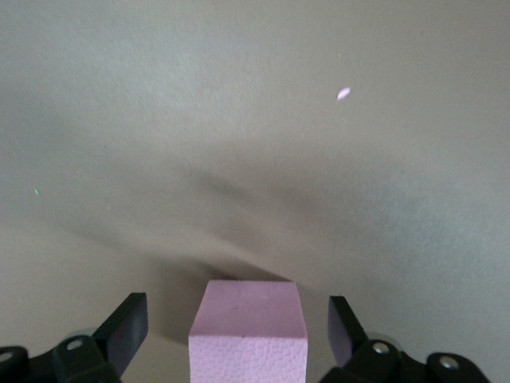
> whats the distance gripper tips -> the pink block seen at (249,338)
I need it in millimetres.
15mm.
